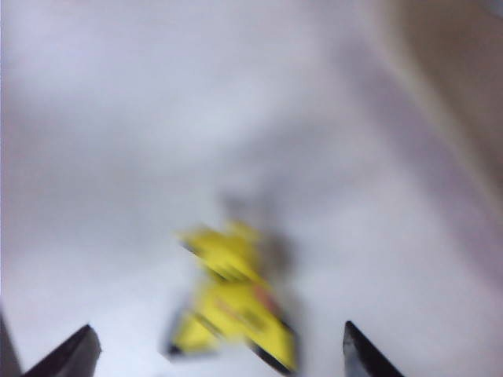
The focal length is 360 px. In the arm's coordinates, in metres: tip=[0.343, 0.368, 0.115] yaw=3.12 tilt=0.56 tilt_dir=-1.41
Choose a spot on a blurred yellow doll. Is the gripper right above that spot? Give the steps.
Blurred yellow doll: pixel (236, 302)
Where the gripper would land: (251, 274)
Error right in the picture ≈ -0.006 m
Error up in the picture ≈ -0.012 m
Picture right, in the arm's axes = (cos(yaw), sin(yaw)) = (cos(3.12), sin(3.12)) = (-1.000, 0.022)
Picture up, in the arm's axes = (-sin(yaw), cos(yaw)) = (-0.022, -1.000)
Move = error right · picture right + error up · picture up = -0.006 · (-1.000, 0.022) + (-0.012) · (-0.022, -1.000) = (0.006, 0.012) m
New position = tip + move = (0.343, 0.368) + (0.006, 0.012) = (0.349, 0.380) m
Distance to move = √(0.006² + 0.012²) = 0.013 m
Lined up (within 0.02 m)? 0.013 < 0.02, so yes
